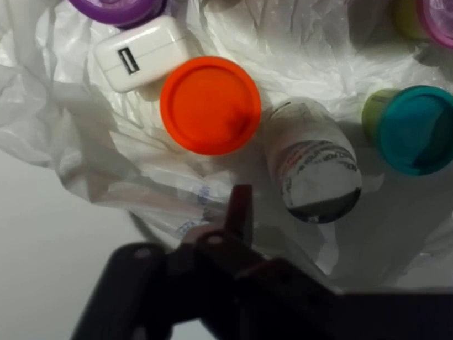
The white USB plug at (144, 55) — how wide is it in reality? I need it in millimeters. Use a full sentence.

Measured across, the white USB plug at (144, 55) comes to 27 millimetres.

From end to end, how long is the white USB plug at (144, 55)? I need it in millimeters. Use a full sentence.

At full length, the white USB plug at (144, 55) measures close to 43 millimetres.

